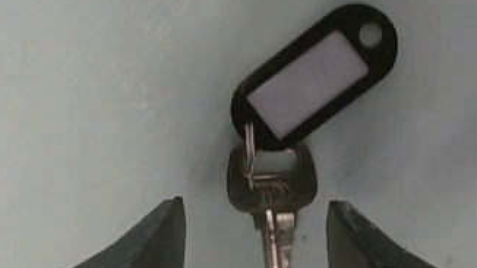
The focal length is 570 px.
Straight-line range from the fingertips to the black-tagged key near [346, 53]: five centimetres.
